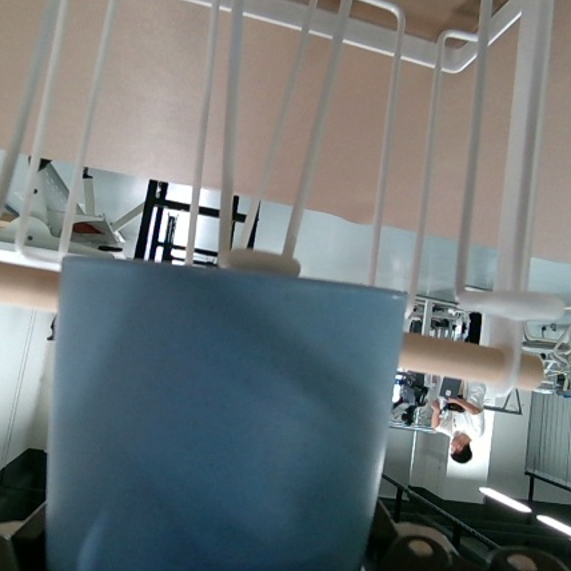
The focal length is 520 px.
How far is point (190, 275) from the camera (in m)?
0.085
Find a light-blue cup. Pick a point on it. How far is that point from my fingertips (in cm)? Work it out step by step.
Where the fingertips would meet: at (221, 481), depth ≈ 16.4 cm
Light-blue cup: at (220, 406), depth ≈ 8.9 cm
Forward = object depth - fingertip depth = 8.9 - 16.4 = -7.5 cm
Right of the fingertips ≈ 0.5 cm
Down from the fingertips ≈ -4.2 cm
Total distance = √(forward² + right² + down²) = √((-7.5)² + 0.5² + (-4.2)²) = 8.6 cm
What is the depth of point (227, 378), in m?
0.088
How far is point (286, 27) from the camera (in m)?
0.274
